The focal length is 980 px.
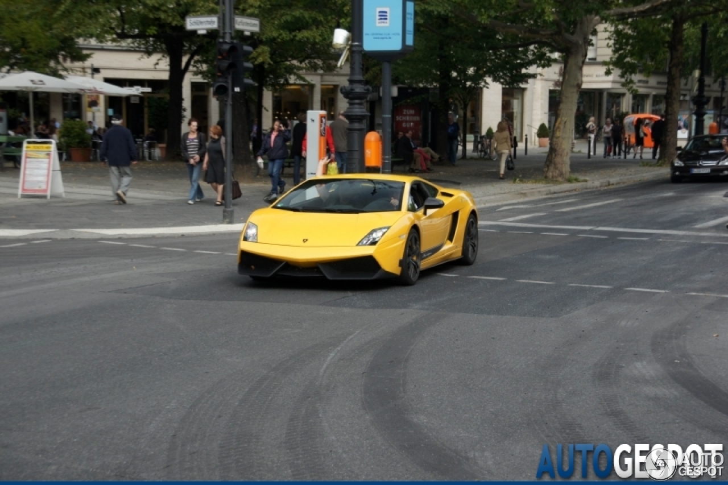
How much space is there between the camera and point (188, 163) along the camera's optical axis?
70.4ft

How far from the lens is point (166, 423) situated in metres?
5.95

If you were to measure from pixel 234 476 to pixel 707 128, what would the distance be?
204 ft

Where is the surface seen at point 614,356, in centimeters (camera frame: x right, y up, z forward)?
(202, -92, 792)

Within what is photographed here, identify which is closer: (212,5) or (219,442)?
(219,442)

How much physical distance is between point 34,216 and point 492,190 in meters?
12.0

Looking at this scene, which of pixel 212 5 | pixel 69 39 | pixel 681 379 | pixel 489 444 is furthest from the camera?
pixel 69 39

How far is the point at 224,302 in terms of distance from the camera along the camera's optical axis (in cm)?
1017

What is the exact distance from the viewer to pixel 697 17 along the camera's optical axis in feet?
115

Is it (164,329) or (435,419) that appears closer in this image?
(435,419)

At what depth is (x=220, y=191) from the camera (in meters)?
20.8

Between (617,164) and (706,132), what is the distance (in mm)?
26406

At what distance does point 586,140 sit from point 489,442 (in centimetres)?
6001

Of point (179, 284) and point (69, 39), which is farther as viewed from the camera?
point (69, 39)

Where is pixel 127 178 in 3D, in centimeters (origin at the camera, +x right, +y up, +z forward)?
(-510, 137, 2117)

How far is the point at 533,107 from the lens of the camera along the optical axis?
6078 centimetres

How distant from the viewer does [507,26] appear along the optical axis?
27328 mm

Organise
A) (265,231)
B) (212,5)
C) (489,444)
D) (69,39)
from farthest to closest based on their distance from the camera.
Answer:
(69,39)
(212,5)
(265,231)
(489,444)

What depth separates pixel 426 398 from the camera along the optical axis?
21.6 feet

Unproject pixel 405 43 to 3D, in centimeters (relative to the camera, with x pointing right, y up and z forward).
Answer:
(87, 419, 2066)

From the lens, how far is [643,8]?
92.7ft

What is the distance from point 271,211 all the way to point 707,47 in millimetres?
54163

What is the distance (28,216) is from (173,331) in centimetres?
1140
